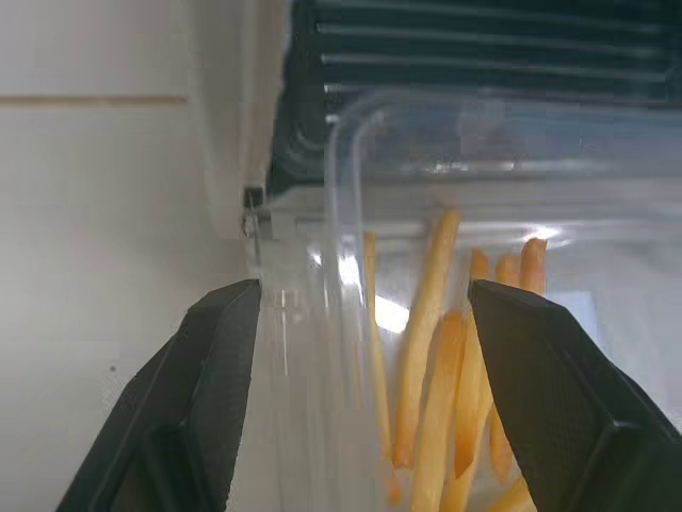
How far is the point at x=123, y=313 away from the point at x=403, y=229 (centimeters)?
11.7
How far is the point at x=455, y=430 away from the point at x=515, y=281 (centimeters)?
6.9
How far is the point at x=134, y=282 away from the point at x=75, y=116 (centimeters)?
8.0
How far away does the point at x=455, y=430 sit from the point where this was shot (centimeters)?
15.6
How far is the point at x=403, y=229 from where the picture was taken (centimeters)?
17.8
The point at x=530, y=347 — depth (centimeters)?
7.4
